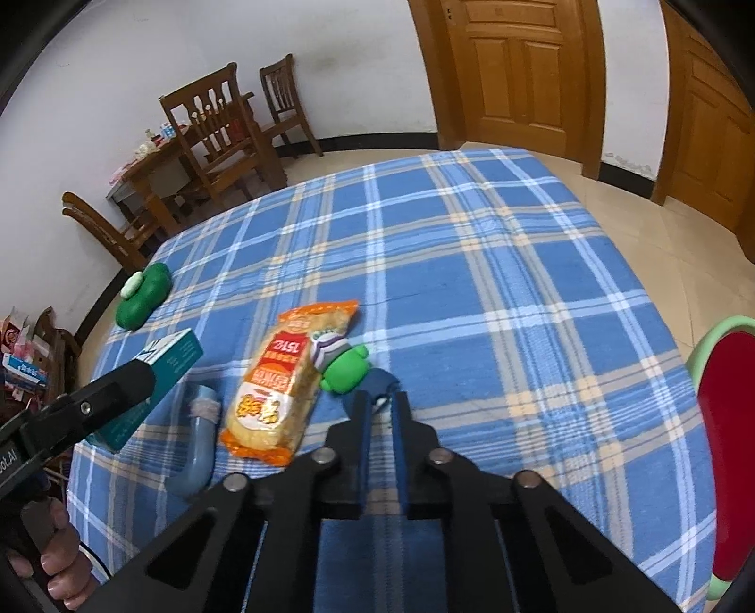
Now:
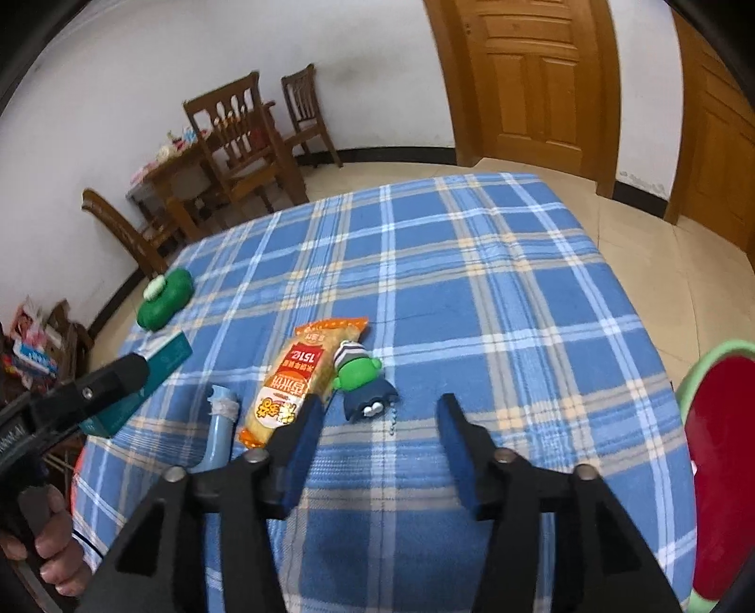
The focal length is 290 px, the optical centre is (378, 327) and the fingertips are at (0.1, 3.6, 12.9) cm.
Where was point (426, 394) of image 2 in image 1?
[425, 382]
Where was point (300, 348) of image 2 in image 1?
[283, 337]
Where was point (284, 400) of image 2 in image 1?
[265, 396]
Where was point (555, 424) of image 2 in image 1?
[571, 409]
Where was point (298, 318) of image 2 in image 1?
[281, 305]
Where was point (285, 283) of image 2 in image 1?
[265, 269]
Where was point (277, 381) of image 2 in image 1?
[258, 375]
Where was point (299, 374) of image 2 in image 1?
[282, 367]
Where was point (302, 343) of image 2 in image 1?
[285, 331]
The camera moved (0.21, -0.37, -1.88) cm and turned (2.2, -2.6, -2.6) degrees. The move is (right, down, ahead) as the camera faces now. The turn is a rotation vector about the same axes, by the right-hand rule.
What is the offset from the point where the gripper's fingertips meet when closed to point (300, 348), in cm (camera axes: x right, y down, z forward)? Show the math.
Match in image 1: (283, 337)
Lens distortion: small
With the camera's turn undone = (283, 337) rotated by (-2.2, 2.6, 2.6) degrees = (297, 344)
Parallax in y = 344 − 348 = -4 px, too small to triangulate
Depth by eye ≈ 17.3 cm
Right of the camera ≈ -4.8 cm
Down from the camera ≈ 1.3 cm
From the fingertips = (right, down, depth) − fingertips = (-4.8, 1.3, 17.3) − (0.1, 3.6, 12.9) = (-4.9, -2.3, 4.4) cm
Would closing now pinch that exact spot? no
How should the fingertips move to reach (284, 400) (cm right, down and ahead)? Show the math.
Match in image 1: (265, 396)
Lens distortion: small
With the camera's turn undone = (265, 396) rotated by (-2.2, 2.6, 2.6) degrees = (276, 402)
Parallax in x = 276 − 284 = -8 px, too small to triangulate
Depth by eye ≈ 15.1 cm
Right of the camera ≈ -5.2 cm
Down from the camera ≈ 4.0 cm
From the fingertips = (right, down, depth) − fingertips = (-5.2, 4.0, 15.1) − (0.1, 3.6, 12.9) = (-5.3, 0.4, 2.2) cm
Would closing now pinch that exact spot? no
